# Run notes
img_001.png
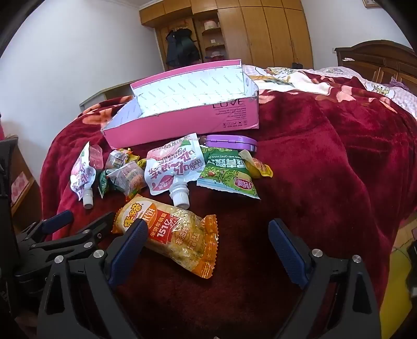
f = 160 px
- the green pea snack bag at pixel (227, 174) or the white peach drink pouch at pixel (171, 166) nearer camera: green pea snack bag
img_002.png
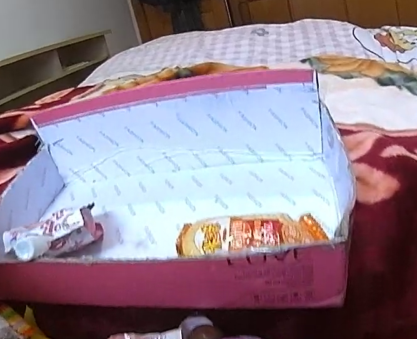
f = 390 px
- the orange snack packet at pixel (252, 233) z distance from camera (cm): 23.9
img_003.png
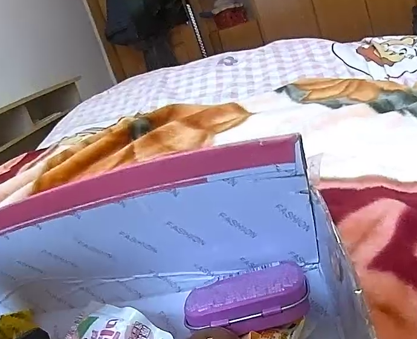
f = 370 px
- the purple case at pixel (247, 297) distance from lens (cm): 15.1
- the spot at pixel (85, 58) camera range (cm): 305.5
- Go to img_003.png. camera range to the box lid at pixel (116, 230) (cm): 18.8
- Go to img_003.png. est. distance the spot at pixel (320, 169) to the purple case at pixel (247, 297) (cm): 22.8
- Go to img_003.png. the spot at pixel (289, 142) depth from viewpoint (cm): 14.8
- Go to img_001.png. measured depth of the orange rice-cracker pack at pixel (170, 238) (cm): 11.0
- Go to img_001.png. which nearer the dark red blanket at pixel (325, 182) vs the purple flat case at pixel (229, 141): dark red blanket
